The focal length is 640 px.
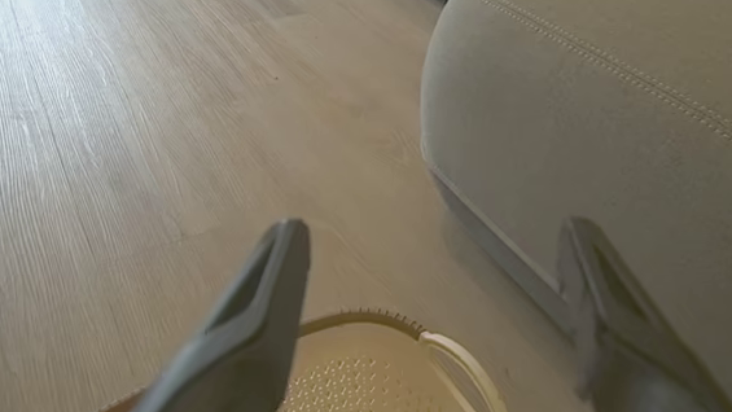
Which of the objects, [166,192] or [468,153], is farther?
[166,192]

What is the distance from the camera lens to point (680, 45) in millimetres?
471

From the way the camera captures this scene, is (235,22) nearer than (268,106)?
No

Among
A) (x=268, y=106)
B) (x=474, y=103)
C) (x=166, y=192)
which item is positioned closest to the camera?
(x=474, y=103)

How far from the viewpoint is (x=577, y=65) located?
0.518 m

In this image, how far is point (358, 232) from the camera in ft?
2.761

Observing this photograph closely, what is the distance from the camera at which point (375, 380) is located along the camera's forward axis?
56.8cm

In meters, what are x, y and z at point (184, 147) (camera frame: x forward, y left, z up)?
(0.987, 0.266, 0.089)

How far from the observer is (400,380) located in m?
0.555

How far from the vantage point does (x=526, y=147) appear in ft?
1.920

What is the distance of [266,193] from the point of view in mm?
905

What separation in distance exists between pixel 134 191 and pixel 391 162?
1.167 feet

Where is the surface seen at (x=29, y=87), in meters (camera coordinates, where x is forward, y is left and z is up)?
(1.115, 0.552, 0.198)

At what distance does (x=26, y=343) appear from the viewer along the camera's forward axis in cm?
70.8

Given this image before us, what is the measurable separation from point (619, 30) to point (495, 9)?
0.132 meters

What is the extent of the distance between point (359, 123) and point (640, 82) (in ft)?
2.025

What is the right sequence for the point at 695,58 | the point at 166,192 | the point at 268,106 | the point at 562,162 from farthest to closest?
1. the point at 268,106
2. the point at 166,192
3. the point at 562,162
4. the point at 695,58

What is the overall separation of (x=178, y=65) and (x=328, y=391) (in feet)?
2.627

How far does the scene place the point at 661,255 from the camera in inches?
18.44

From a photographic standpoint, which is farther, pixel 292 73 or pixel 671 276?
pixel 292 73

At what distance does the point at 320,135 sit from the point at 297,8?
504mm

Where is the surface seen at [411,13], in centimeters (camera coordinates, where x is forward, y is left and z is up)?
(139.9, -9.9, 42.9)

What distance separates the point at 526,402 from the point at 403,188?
1.217 ft
